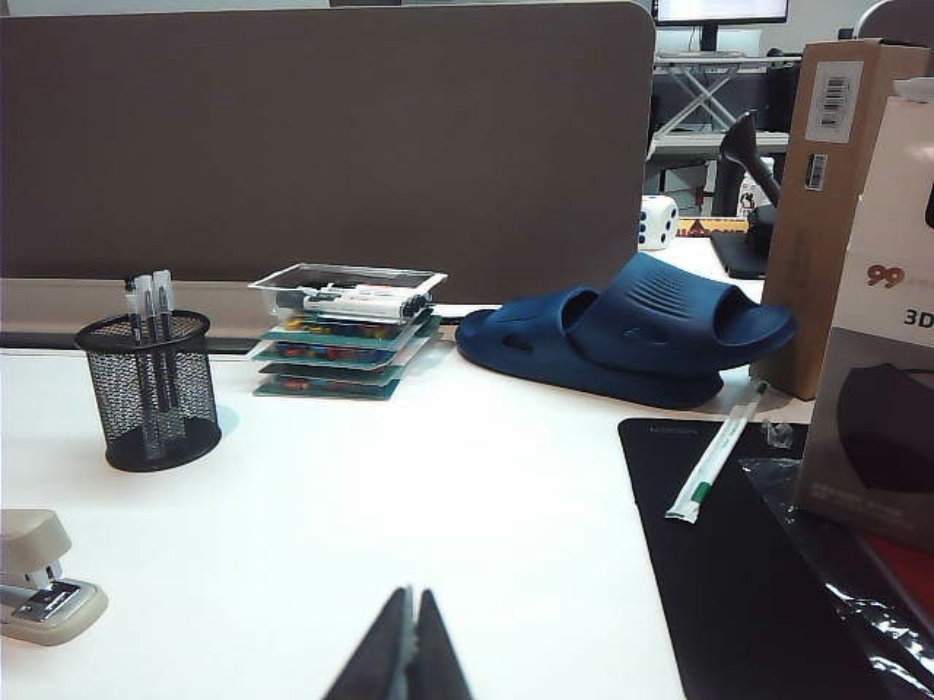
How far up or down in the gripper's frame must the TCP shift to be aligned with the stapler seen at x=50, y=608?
down: 8.5 inches

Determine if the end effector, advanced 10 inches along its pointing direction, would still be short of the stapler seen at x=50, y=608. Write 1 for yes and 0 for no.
0

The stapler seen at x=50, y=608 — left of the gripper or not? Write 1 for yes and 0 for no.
1

